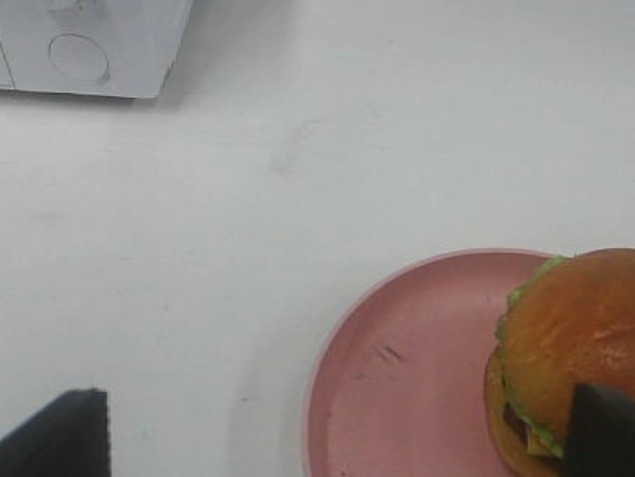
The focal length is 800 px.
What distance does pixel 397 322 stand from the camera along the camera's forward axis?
0.42 m

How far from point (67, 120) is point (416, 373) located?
0.941 feet

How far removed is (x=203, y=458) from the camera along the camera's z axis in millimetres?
380

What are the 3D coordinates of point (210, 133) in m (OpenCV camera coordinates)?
(-0.070, -0.069, 0.525)

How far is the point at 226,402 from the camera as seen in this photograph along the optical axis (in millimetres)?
399

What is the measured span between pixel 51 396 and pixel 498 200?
0.28m

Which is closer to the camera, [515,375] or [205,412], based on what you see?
[515,375]

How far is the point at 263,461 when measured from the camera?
37.9 centimetres

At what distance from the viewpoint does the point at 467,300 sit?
1.422 feet

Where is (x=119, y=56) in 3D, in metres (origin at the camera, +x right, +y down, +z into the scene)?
(-0.122, -0.112, 0.498)

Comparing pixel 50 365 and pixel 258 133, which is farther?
pixel 258 133

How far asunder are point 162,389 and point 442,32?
351 millimetres

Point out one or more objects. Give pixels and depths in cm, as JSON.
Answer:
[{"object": "burger", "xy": [626, 364], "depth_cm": 28.8}, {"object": "plate", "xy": [387, 428], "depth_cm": 38.8}, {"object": "golden-brown bun", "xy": [634, 333], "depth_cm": 29.2}]

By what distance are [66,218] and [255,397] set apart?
0.543ft

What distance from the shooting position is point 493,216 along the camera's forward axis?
483 millimetres

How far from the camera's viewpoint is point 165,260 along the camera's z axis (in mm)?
456

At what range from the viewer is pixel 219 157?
20.11 inches
